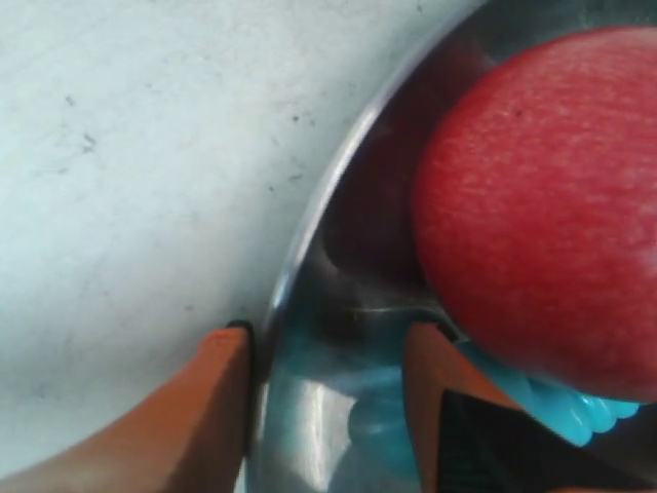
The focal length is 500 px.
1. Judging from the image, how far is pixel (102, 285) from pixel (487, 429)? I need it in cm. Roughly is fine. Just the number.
8
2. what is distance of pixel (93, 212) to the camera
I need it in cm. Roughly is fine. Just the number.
10
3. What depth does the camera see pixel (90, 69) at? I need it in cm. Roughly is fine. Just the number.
10
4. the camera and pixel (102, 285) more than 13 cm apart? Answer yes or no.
no
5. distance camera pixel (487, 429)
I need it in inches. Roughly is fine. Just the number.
3
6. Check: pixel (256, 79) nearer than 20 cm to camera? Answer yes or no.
yes
